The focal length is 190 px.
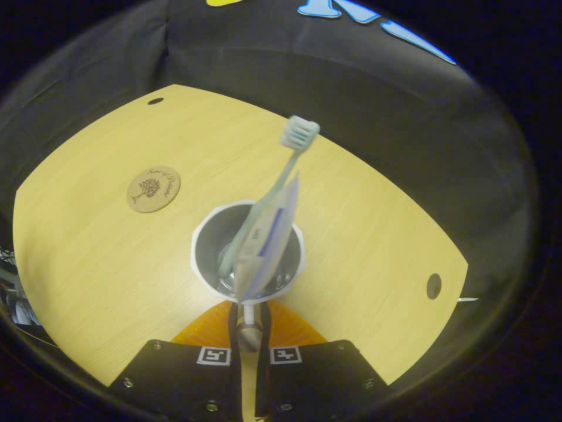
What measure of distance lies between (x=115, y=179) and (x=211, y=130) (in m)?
0.216

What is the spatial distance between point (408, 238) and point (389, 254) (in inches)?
2.65

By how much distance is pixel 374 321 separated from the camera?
7.44 inches

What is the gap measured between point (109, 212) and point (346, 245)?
1.170ft

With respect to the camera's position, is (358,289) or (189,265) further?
(358,289)

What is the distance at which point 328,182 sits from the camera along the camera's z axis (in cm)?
30.6

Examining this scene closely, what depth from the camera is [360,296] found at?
0.208 meters

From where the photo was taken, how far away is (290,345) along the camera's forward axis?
0.069 meters

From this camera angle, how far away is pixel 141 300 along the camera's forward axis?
0.153 meters

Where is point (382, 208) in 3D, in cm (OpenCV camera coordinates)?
(18.1, -0.6, 30.0)

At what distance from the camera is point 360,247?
249 mm

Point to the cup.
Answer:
(208, 234)

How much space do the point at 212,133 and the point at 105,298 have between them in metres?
0.369

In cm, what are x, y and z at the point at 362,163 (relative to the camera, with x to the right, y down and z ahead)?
(17.4, -11.2, 36.0)

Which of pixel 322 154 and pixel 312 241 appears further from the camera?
pixel 322 154

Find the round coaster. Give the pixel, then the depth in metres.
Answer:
(154, 189), 0.232 metres

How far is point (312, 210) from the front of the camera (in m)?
0.268

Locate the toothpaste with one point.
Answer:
[268,241]

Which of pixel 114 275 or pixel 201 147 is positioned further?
pixel 201 147

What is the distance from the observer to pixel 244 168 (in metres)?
0.286

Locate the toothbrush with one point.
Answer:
(278, 182)
